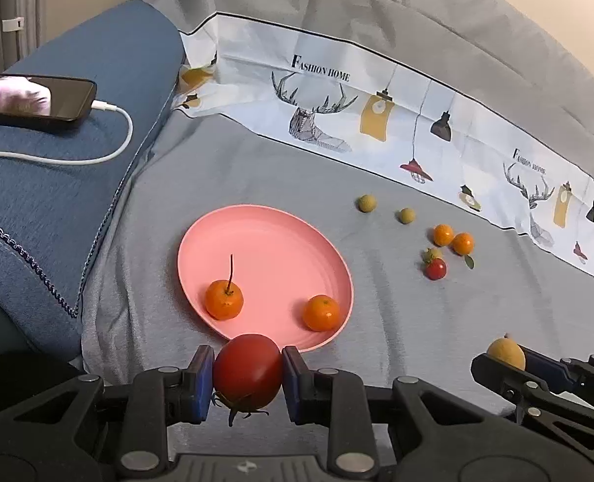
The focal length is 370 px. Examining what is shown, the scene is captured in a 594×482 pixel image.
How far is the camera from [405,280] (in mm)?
503

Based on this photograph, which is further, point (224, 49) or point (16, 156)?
point (224, 49)

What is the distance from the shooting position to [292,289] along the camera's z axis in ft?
1.354

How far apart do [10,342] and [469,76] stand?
3.088 feet

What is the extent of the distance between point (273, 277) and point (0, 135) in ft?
1.042

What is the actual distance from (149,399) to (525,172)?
40.42 inches

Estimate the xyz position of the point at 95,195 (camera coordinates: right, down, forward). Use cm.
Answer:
(-18.5, -4.5, 30.2)

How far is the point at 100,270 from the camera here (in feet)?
1.040

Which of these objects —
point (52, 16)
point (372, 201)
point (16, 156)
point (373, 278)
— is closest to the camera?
point (16, 156)

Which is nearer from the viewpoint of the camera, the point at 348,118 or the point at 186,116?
the point at 186,116

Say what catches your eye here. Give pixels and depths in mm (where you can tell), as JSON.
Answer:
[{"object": "long stem", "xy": [231, 272]}, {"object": "blue armrest", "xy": [13, 213], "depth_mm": 196}, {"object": "small red tomato", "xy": [435, 268], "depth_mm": 519}, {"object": "grey sheet", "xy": [408, 329], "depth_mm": 438}, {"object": "pink plate", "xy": [259, 242], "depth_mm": 443}, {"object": "phone", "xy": [13, 96], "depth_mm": 232}]

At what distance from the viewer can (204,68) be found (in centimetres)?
63.1

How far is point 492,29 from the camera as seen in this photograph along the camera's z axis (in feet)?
2.198

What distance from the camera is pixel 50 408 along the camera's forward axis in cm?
7.0

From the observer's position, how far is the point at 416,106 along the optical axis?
0.765 m

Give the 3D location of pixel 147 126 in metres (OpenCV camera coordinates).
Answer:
(-0.199, -0.160, 0.454)

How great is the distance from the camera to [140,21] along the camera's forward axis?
48.9 centimetres

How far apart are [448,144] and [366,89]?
0.237 m
